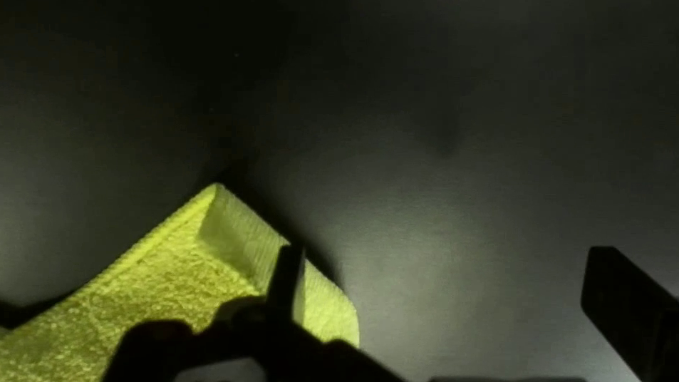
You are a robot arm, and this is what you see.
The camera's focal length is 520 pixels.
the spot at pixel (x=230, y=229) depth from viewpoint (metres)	0.181
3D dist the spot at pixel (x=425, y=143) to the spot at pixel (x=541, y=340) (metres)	0.119
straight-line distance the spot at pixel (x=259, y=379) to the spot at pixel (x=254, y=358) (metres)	0.009
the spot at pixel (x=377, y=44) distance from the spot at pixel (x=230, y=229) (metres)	0.087
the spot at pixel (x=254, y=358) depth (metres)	0.106
